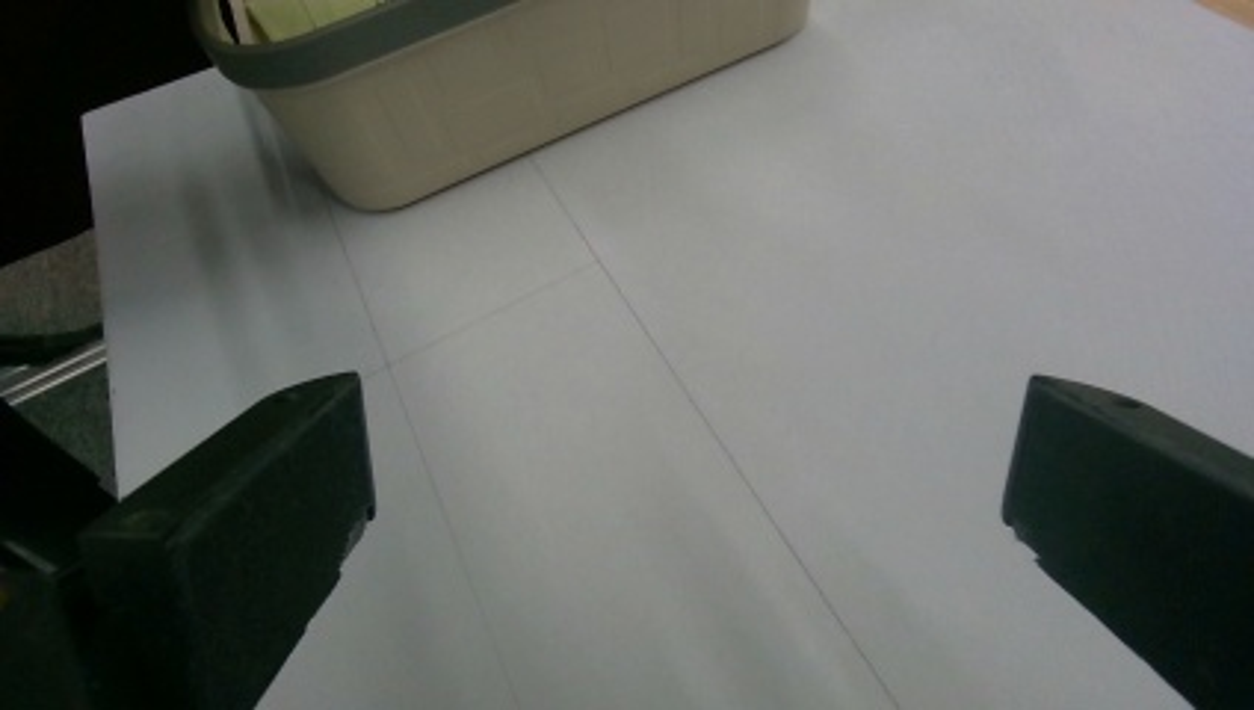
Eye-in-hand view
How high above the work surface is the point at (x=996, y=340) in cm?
Its height is 0.0 cm.

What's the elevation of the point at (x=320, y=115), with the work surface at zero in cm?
It's 6.0 cm up.

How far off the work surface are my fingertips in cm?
The tips are 10.3 cm up.

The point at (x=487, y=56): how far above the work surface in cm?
It's 5.8 cm up.

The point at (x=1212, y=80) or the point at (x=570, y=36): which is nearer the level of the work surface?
It's the point at (x=1212, y=80).

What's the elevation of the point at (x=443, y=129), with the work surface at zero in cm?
It's 3.5 cm up.

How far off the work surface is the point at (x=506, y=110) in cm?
Its height is 3.1 cm.

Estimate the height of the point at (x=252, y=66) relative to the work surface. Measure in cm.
Its height is 8.3 cm.

